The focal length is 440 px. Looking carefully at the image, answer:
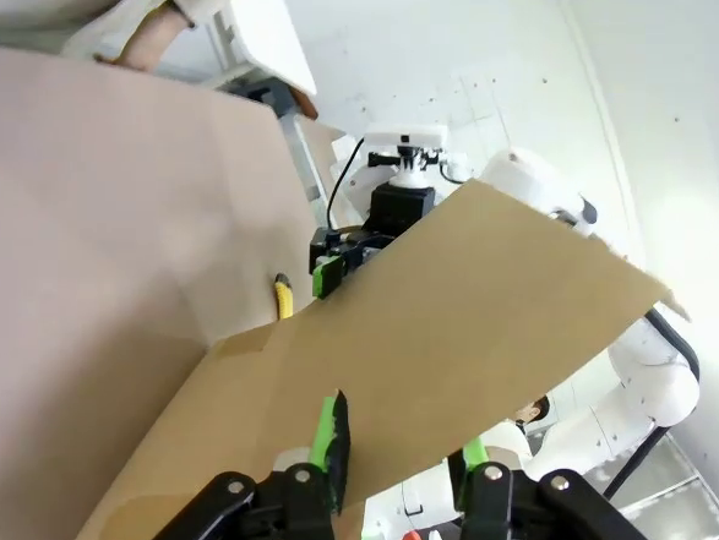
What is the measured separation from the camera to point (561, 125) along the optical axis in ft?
9.24

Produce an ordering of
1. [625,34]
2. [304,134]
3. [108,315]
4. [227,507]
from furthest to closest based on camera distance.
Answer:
[625,34] → [304,134] → [108,315] → [227,507]

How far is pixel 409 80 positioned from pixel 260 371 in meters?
2.92

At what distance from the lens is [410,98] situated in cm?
286.4

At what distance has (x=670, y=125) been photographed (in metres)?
2.01

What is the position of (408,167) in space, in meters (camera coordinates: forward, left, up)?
(0.416, -0.046, 0.099)

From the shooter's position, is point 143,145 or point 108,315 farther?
point 143,145

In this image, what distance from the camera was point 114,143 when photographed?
320 mm

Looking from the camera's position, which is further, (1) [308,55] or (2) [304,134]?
(1) [308,55]

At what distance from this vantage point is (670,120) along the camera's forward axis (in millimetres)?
1985

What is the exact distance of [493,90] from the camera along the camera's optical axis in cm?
279.4

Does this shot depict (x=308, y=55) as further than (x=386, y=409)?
Yes

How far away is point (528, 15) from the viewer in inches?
102.02

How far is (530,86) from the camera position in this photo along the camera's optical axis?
9.046 feet

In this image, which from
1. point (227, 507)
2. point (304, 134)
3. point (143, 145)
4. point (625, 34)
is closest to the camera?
point (227, 507)

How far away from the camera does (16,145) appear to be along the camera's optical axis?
21.5cm

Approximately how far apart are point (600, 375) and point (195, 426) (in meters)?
3.87

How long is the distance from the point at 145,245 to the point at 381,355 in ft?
0.76

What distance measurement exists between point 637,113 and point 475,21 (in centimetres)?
124.0

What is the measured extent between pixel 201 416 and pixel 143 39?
0.44 metres

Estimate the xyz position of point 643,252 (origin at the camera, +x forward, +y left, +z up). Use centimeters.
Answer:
(294.2, -218.8, 15.0)

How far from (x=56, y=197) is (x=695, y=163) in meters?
2.68

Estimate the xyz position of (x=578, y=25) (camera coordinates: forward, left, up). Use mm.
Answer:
(2514, -1515, 1733)
